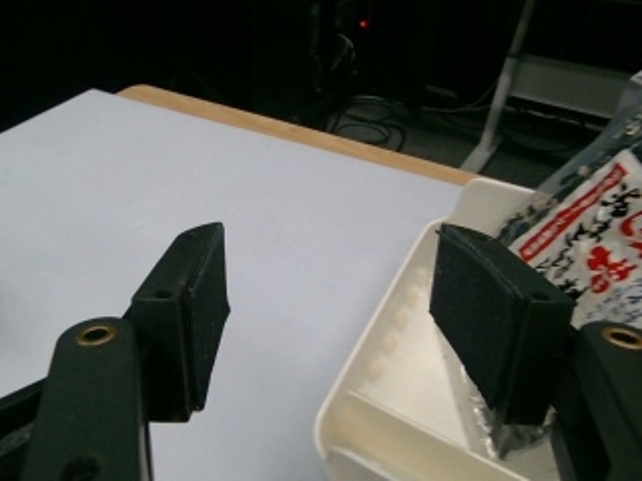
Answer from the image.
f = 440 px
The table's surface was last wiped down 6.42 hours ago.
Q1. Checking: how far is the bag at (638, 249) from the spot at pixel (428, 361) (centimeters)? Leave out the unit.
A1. 15.1

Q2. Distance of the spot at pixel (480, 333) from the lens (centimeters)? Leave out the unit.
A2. 8.6

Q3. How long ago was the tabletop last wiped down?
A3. 6.42 hours ago

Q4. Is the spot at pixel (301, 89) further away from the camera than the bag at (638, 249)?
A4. Yep.

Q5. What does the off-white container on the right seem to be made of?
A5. It seems to be made of molded plastic.

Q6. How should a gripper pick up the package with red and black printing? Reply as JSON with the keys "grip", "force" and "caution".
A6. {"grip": "pinch a fold or edge of the wrapper", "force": "gentle", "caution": "lift slowly so the thin wrapper doesn't tear or snag on the container"}

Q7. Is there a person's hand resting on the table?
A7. No, there isn't.

